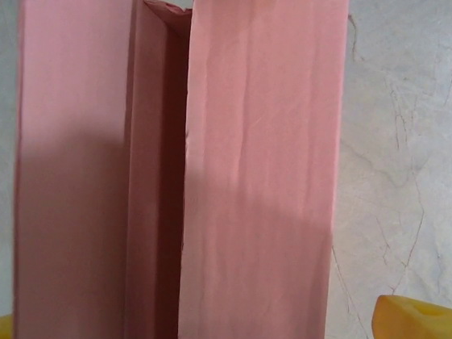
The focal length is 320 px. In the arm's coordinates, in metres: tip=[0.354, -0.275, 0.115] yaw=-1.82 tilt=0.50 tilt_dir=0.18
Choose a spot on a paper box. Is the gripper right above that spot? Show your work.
Paper box: pixel (213, 241)
Going straight down, the gripper lands at: (232, 314)
Offset right in the image ≈ -0.002 m
Offset up in the image ≈ 0.023 m
Image right, in the arm's axes = (cos(yaw), sin(yaw)) = (cos(-1.82), sin(-1.82)) = (-0.247, -0.969)
Image up, in the arm's axes = (-sin(yaw), cos(yaw)) = (0.969, -0.247)
Move = offset right × image right + offset up × image up = -0.002 × (-0.247, -0.969) + 0.023 × (0.969, -0.247) = (0.023, -0.004) m
New position = tip + move = (0.354, -0.275) + (0.023, -0.004) = (0.377, -0.279) m
Length of the move = √(0.023² + (-0.004)²) = 0.023 m
Lined up (within 0.02 m)? 0.023 ≥ 0.02, so no
